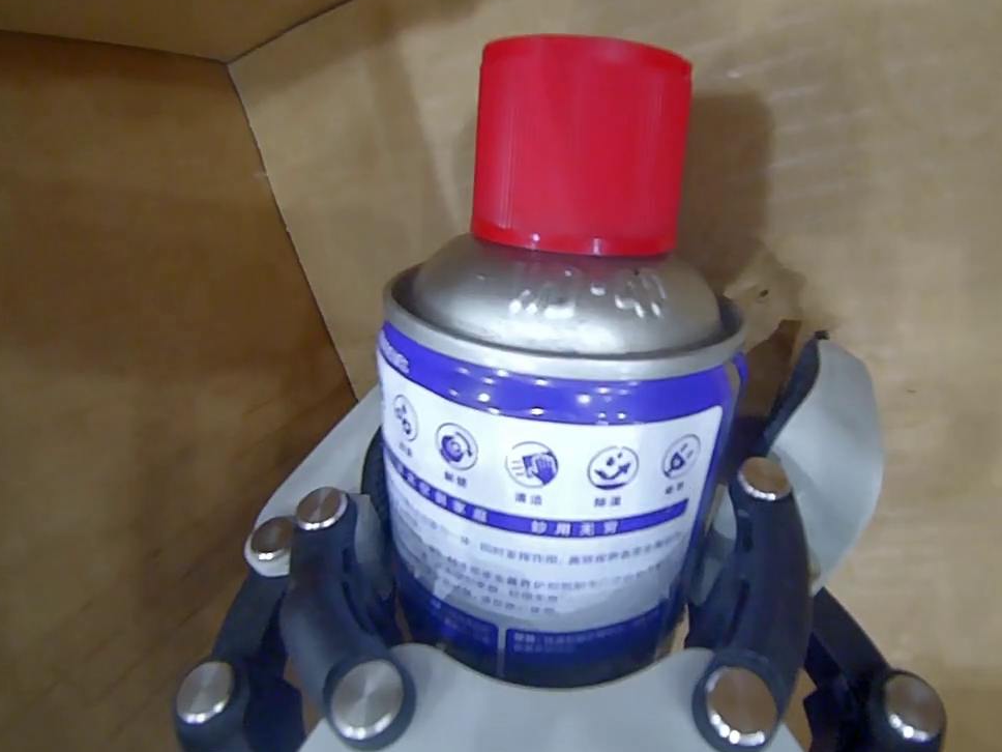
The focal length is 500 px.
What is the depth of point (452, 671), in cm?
6.1
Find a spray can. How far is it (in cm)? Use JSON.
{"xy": [560, 371], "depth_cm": 6.1}
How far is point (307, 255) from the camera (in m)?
0.13
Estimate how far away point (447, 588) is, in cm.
7.6
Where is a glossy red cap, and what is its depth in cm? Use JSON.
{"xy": [583, 120], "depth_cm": 6.4}
